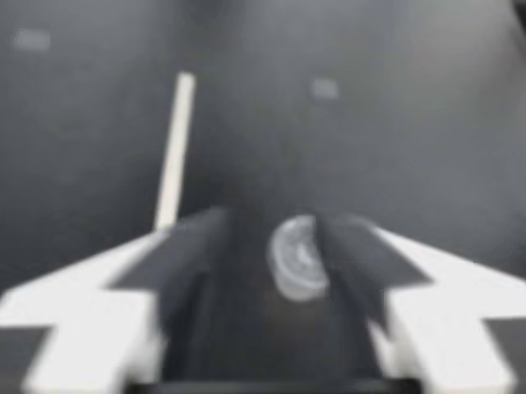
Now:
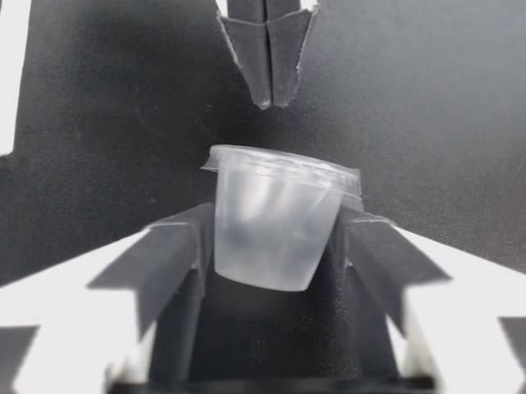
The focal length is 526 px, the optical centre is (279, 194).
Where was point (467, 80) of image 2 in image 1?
[413, 225]
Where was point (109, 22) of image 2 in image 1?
[228, 187]
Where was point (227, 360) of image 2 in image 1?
[286, 359]
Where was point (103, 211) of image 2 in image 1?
[224, 279]
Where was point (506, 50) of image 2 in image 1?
[435, 211]
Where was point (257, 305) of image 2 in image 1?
[302, 332]
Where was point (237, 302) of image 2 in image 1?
[292, 330]
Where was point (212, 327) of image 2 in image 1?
[278, 341]
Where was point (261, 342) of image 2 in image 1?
[304, 351]
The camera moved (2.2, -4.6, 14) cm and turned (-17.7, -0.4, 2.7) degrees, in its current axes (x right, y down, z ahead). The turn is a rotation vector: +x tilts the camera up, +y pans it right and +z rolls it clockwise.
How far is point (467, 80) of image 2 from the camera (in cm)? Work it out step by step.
In image 1: (413, 225)
Lens distortion: small
Corrected for the turn = (413, 225) rotated by (17.7, 0.4, -2.7) degrees = (419, 53)
Disparity in x = 419 - 467 = -48 px
Pixels from centre = 419 - 279 = 140 px
Depth = (focal length * move right - pixels from centre * move ahead) / disparity = (526 * 2.2 - 140 * 14) / (-48) = (1157.2 - 1960) / (-48) = -802.8 / (-48) = 16.7 cm
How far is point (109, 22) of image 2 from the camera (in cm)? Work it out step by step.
In image 1: (228, 187)
Lens distortion: small
Corrected for the turn = (228, 187) rotated by (17.7, 0.4, -2.7) degrees = (225, 21)
Disparity in x = 225 - 109 = 116 px
Pixels from centre = 225 - 279 = -54 px
Depth = (focal length * move right - pixels from centre * move ahead) / disparity = (526 * 2.2 - (-54) * 14) / 116 = (1157.2 - (-756)) / 116 = 1913.2 / 116 = 16.5 cm
